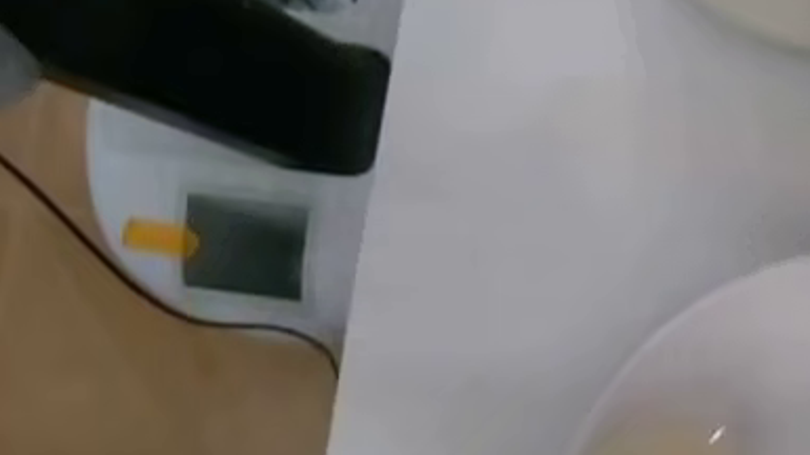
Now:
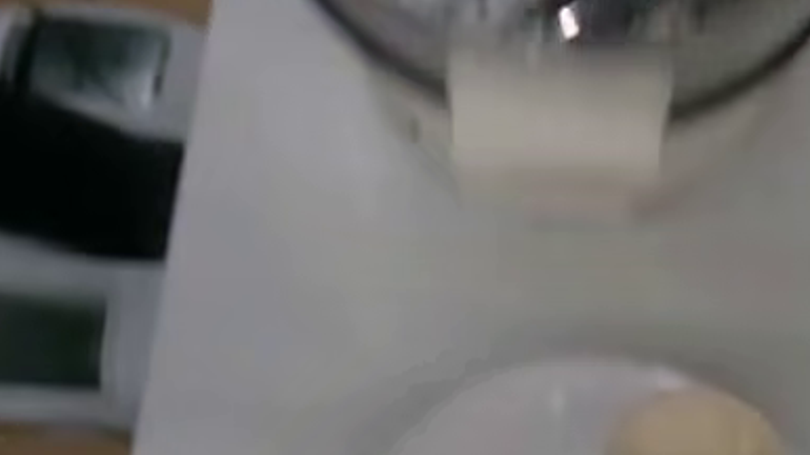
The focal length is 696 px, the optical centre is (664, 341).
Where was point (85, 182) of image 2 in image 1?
[291, 86]
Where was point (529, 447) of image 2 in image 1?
[804, 360]
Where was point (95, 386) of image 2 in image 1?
[297, 297]
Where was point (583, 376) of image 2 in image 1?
out of view
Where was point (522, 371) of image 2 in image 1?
[802, 260]
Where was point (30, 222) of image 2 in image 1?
[244, 126]
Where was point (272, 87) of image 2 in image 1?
out of view
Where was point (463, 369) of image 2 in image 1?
[720, 257]
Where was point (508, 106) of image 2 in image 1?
out of view
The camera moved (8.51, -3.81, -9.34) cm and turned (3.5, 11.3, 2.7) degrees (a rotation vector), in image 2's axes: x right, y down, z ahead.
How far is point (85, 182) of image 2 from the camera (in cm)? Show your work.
Match in image 1: (291, 86)
Lens distortion: too large to triangulate
Depth by eye ≈ 79.7 cm
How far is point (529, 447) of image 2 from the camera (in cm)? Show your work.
Match in image 1: (804, 360)
Lens distortion: small
Without the rotation = (804, 360) rotated by (-3.5, -11.3, -2.7) degrees = (667, 399)
Shift in x = 667 - 529 = 138 px
Pixels from centre = 667 - 664 = 3 px
Depth = (focal length · move right - pixels from centre · move ahead) / shift = (696 · 8.51 - 3 · (-9.34)) / 138 = (5922.96 - (-28.02)) / 138 = 5950.98 / 138 = 43.1 cm
